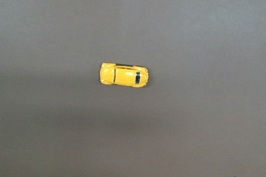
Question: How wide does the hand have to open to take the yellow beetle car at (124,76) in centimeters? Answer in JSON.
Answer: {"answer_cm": 4.1}

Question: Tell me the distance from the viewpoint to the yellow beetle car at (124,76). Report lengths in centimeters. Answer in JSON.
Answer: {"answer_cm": 56.6}

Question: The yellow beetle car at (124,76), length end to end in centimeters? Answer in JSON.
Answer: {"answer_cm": 10.1}

